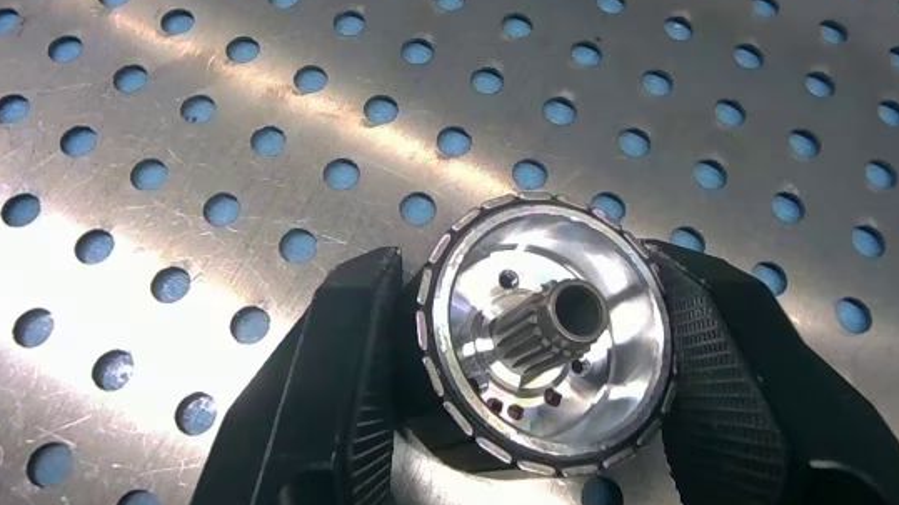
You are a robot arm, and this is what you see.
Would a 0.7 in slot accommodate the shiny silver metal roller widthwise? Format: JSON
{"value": false}
